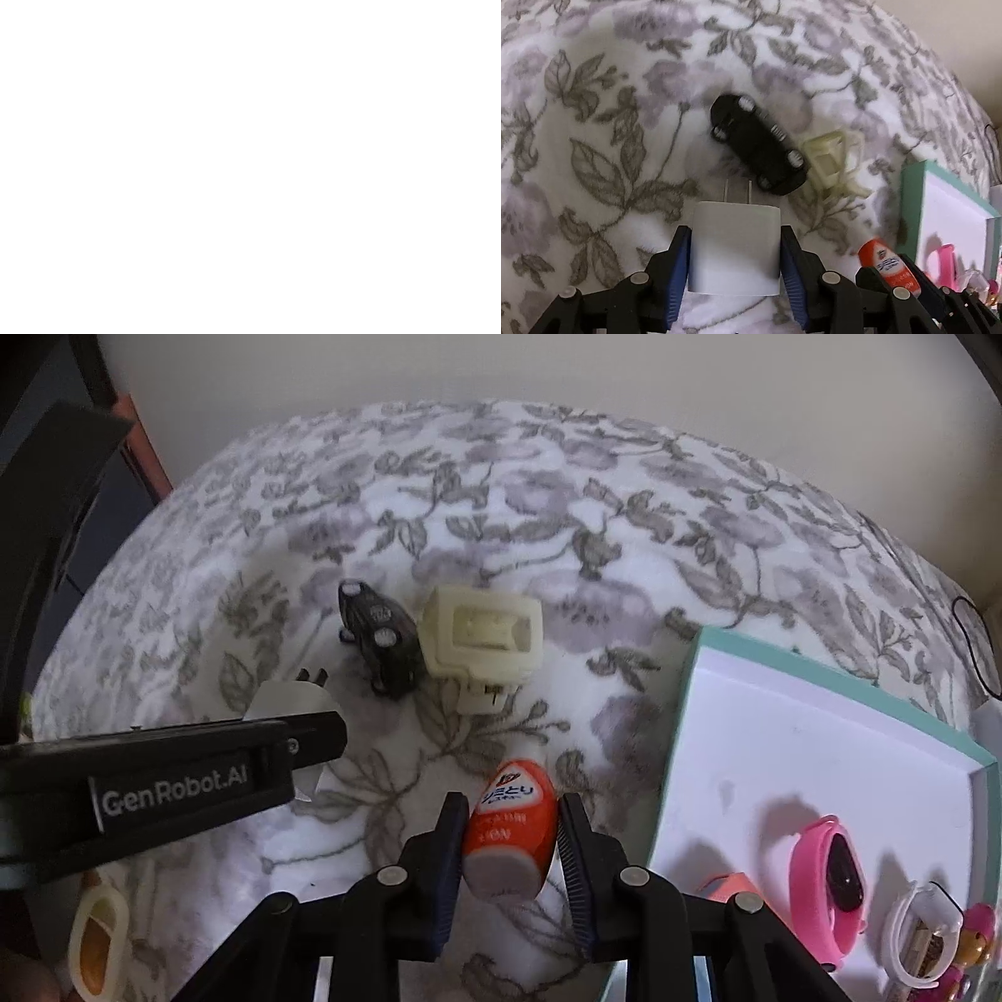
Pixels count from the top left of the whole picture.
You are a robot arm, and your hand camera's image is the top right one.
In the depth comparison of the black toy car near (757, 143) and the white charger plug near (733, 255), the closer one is the white charger plug.
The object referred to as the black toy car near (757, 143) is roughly 75 millimetres long.
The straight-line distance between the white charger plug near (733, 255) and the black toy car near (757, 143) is 69 millimetres.
